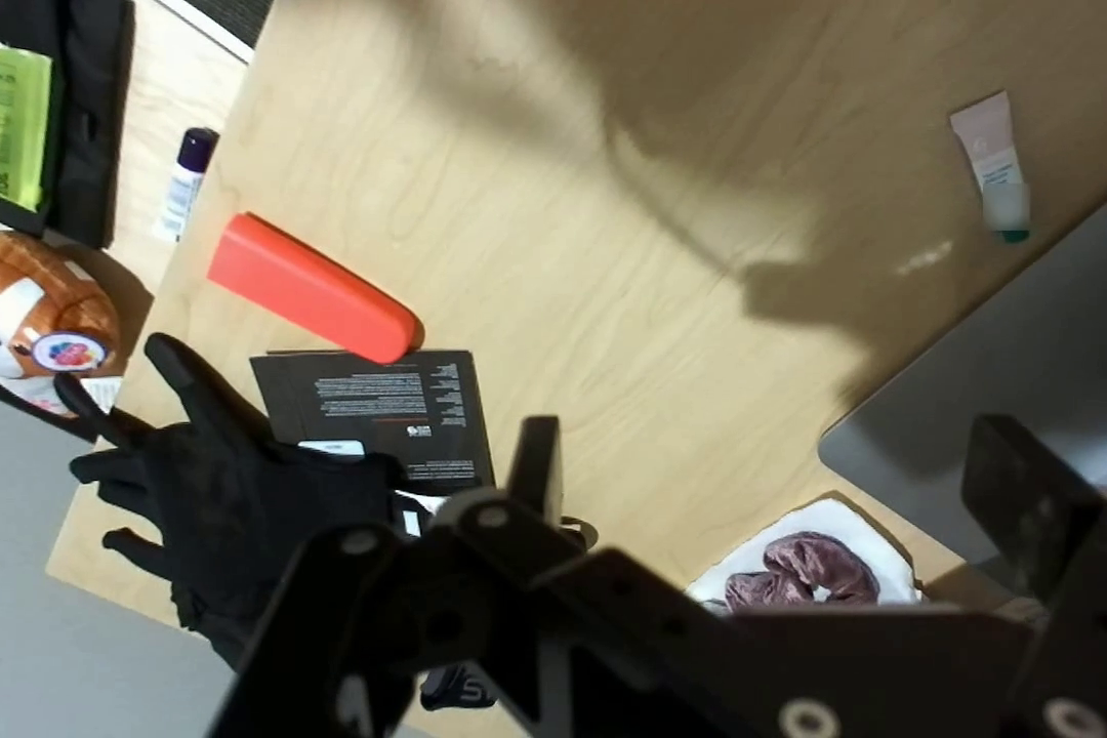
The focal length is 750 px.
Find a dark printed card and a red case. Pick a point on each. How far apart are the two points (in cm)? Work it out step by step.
Dark printed card: at (377, 399), depth: about 44.6 cm
Red case: at (317, 288), depth: about 39.4 cm
Difference in the image plane: about 6.2 cm
Depth difference = 44.6 - 39.4 = 5.2 cm
Total distance = sqrt(difference in the image plane^2 + depth difference^2) = sqrt(6.2^2 + 5.2^2) = 8.1 cm
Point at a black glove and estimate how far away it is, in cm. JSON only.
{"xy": [263, 502], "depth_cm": 46.1}
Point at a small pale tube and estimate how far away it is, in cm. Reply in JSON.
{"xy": [993, 154], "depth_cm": 34.4}
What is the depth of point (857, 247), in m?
0.377
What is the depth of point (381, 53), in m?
0.339
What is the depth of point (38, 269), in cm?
45.0
